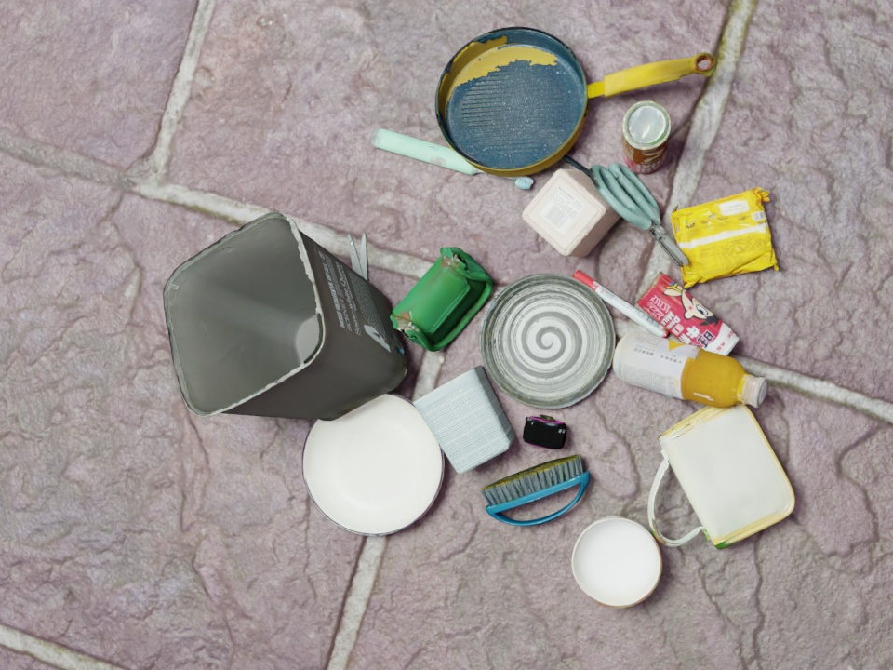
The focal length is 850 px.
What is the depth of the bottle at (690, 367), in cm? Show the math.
Endpoints: (614, 349), (764, 397)
True size ≈ 19.4 cm
Size in the image = sqrt((764 - 614)^2 + (397 - 349)^2) = 157 px
Distance from the camera = focal length * true size / size in the image = 850 * 19.4 / 157 = 105.0 cm
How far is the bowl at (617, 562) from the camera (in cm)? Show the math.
Endpoints: (571, 563), (663, 563)
True size ≈ 11.8 cm
Size in the image = 663 - 571 = 92 px
Distance from the camera = focal length * true size / size in the image = 850 * 11.8 / 92 = 109.0 cm
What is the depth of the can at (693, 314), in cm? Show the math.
Endpoints: (649, 288), (729, 353)
True size ≈ 13.2 cm
Size in the image = sqrt((729 - 649)^2 + (353 - 288)^2) = 103 px
Distance from the camera = focal length * true size / size in the image = 850 * 13.2 / 103 = 108.9 cm
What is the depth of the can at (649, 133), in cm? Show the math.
Endpoints: (646, 100), (646, 174)
True size ≈ 9.1 cm
Size in the image = 174 - 100 = 74 px
Distance from the camera = focal length * true size / size in the image = 850 * 9.1 / 74 = 104.5 cm
